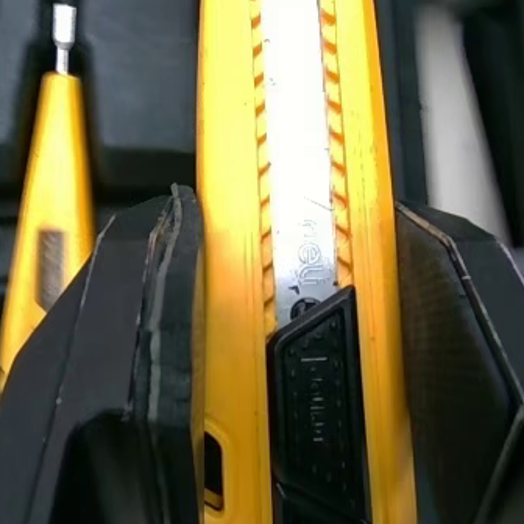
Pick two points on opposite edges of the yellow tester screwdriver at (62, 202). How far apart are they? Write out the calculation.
Physical size ≈ 1.3 cm
Edges: (21, 196), (91, 207)
Size in pixels = √((91 - 21)² + (207 - 196)²) = 71 px
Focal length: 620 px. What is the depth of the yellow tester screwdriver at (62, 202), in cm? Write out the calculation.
Depth = focal length · physical size / size in pixels = 620 · 1.3 / 71 = 11.4 cm
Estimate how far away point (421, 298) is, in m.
0.082
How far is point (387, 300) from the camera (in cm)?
9.1
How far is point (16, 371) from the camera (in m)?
0.061
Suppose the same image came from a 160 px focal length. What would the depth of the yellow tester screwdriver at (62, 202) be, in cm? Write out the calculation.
Depth = focal length · physical size / size in pixels = 160 · 1.3 / 71 = 2.9 cm
